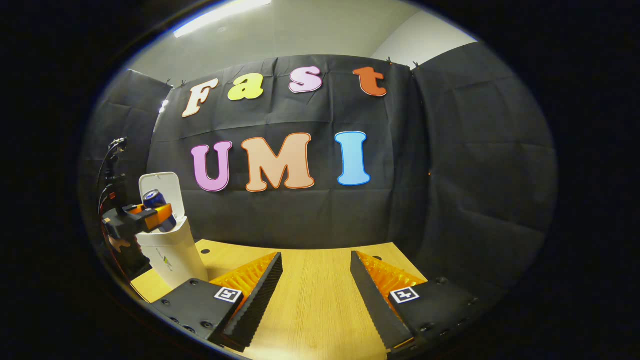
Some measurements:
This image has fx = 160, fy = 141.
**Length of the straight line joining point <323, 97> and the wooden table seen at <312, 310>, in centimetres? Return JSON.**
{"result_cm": 108.8}

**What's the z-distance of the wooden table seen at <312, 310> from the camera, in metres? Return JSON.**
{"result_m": 0.402}

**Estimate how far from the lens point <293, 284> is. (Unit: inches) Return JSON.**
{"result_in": 21.5}

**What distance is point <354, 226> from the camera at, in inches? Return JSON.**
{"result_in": 33.1}

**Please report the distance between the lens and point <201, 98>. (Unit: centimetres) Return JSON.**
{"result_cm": 76.4}

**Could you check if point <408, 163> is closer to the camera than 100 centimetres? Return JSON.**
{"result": true}

